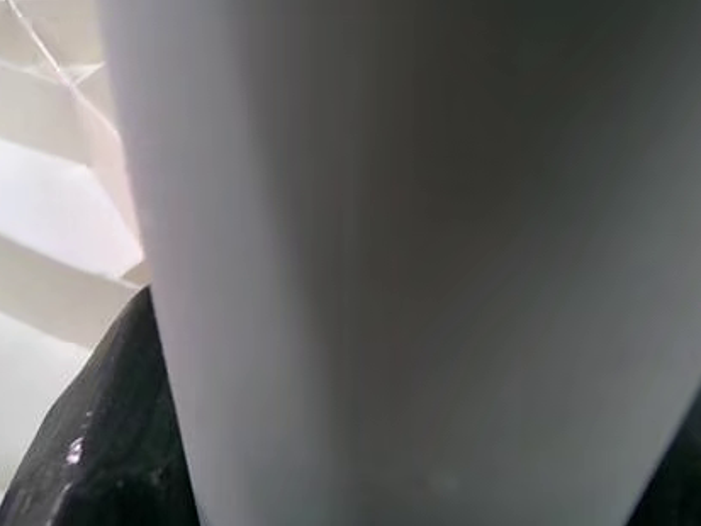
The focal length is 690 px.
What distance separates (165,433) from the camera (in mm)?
60

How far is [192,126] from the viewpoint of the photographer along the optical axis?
5.1 centimetres

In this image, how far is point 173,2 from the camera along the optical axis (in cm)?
4.7

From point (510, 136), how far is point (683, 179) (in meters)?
0.01

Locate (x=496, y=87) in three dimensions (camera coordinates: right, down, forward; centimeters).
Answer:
(0.9, -1.1, 4.5)

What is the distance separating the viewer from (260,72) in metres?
0.05

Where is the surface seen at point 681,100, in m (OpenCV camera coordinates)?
(0.023, -0.011, 0.048)

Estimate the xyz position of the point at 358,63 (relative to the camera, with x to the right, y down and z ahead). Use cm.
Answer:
(0.1, -1.3, 4.4)

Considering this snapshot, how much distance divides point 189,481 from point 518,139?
0.133ft

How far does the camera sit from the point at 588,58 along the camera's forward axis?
4.4 centimetres

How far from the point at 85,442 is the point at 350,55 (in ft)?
0.13

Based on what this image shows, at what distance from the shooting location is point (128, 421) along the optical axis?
60mm

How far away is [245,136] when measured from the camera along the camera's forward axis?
4.9 cm

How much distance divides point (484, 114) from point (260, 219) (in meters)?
0.02

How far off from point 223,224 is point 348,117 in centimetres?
1.4

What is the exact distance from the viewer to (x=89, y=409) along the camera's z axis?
6.1 centimetres

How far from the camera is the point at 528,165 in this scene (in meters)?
0.05
